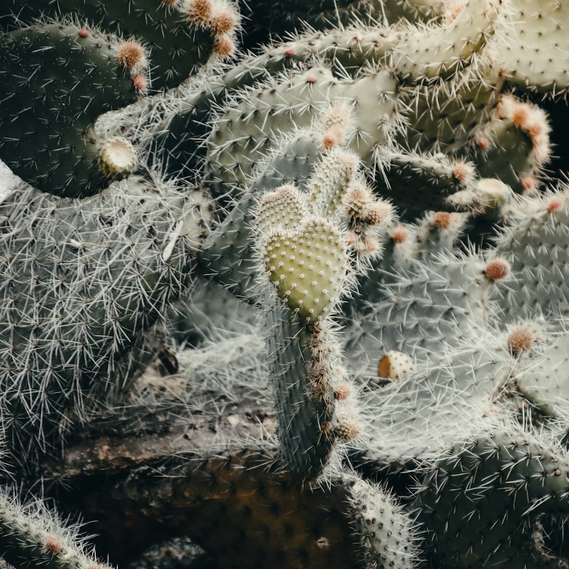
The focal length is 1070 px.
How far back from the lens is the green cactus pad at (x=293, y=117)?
It's roughly 97.5 cm from the lens.
